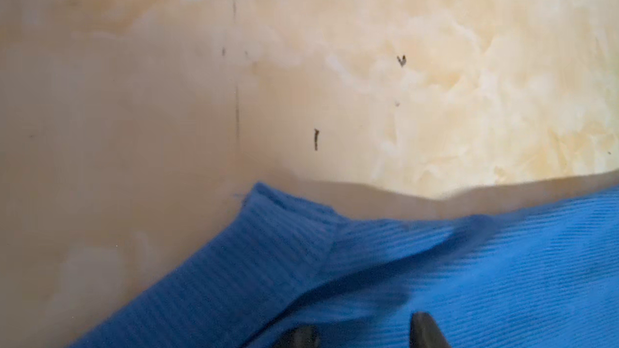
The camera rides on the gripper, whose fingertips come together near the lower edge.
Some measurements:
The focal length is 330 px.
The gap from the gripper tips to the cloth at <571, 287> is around 120 millimeters.
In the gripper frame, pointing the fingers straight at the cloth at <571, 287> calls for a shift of 102 millimeters right and 39 millimeters down.
